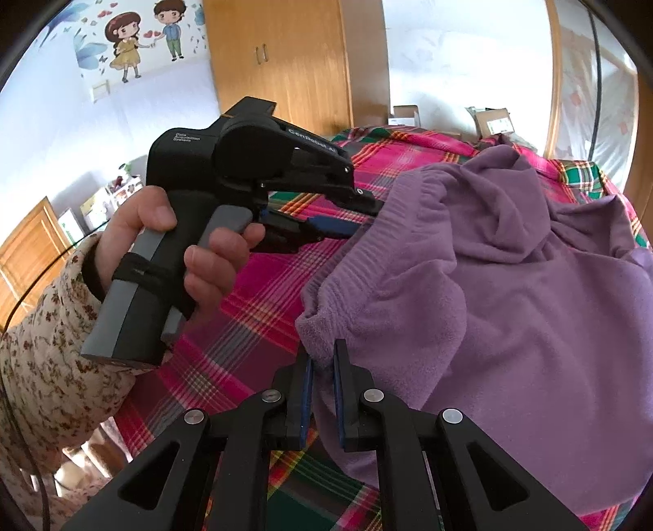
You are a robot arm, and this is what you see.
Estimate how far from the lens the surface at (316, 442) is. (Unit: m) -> 0.120 m
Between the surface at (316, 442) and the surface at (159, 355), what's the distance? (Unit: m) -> 0.094 m
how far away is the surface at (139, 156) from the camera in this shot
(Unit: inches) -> 33.9 in
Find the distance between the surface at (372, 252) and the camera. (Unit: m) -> 0.157 m
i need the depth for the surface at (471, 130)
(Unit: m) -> 1.059 m
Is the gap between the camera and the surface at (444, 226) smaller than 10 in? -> Yes
